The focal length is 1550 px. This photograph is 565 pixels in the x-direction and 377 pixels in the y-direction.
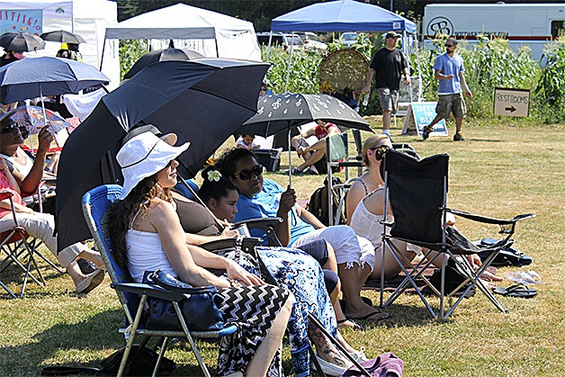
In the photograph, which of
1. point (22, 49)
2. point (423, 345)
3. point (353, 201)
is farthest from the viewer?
point (22, 49)

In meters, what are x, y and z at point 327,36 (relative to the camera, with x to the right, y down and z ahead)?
(1.61, -5.38, 54.71)

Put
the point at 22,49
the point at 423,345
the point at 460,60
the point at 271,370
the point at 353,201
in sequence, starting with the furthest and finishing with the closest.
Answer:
the point at 460,60, the point at 22,49, the point at 353,201, the point at 423,345, the point at 271,370

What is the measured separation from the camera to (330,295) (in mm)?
8562

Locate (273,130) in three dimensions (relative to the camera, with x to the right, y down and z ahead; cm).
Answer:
(-7, -46, 1207)

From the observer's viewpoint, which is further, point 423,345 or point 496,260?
point 496,260

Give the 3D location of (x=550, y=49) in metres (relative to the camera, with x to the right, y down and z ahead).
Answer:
(6.37, -3.32, 36.84)

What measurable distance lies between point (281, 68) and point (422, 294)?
29374 millimetres

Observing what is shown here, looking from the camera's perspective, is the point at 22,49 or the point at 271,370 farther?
the point at 22,49

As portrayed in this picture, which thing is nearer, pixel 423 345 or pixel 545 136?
pixel 423 345

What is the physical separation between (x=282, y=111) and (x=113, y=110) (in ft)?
11.8

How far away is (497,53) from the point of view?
3690cm

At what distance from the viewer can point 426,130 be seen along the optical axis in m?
28.8

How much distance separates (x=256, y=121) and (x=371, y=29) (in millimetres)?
18312

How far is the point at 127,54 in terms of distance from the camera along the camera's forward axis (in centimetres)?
4011

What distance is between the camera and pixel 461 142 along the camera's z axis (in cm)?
2864

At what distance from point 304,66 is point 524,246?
2486cm

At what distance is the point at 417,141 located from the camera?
93.9 feet

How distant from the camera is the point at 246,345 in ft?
22.7

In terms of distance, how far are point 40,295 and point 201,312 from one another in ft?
14.9

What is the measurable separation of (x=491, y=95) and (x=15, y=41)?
15076 mm

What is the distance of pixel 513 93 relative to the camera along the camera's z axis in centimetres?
3348

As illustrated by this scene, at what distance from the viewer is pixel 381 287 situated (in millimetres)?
10402
